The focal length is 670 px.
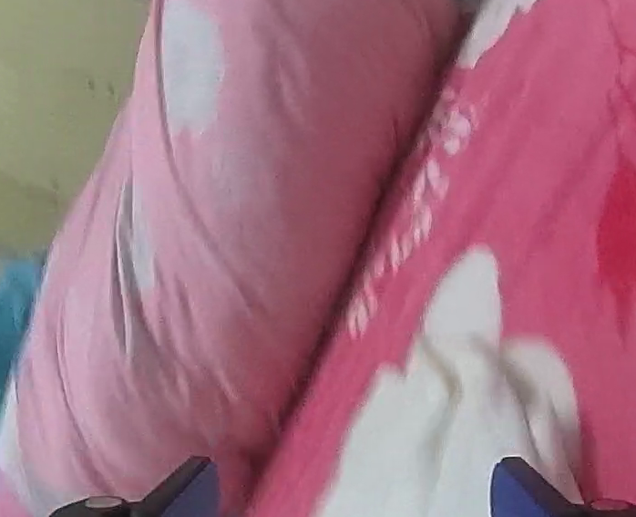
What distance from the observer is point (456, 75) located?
0.454 meters

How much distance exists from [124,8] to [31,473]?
1648mm

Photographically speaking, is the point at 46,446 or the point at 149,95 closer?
the point at 149,95

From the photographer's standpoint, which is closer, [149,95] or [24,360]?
[149,95]

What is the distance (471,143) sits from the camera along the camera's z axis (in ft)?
1.269

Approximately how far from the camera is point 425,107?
514 millimetres

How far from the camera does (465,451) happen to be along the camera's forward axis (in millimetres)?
263

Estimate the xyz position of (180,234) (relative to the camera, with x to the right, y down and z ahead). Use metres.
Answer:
(-0.103, -0.019, 0.506)

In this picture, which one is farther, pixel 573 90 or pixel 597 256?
pixel 573 90

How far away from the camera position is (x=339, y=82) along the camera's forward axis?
48.1 cm

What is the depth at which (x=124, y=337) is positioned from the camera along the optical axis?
538mm

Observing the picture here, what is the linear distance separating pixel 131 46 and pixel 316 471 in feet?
5.981

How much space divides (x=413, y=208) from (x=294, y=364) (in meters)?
0.175

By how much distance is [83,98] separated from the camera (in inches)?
80.07

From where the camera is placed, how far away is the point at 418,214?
0.428 meters

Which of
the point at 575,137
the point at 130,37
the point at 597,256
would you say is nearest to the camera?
the point at 597,256

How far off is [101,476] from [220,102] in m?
0.347

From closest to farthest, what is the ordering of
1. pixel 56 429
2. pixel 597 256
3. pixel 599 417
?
pixel 599 417, pixel 597 256, pixel 56 429

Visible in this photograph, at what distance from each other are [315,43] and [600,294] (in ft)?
1.004

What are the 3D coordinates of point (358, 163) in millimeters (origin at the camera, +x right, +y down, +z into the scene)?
(30, -71, 506)

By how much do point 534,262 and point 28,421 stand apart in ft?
1.746

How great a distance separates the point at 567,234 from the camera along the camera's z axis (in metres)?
0.268

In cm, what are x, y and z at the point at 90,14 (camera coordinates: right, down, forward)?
(-69.4, -75.3, 190.8)
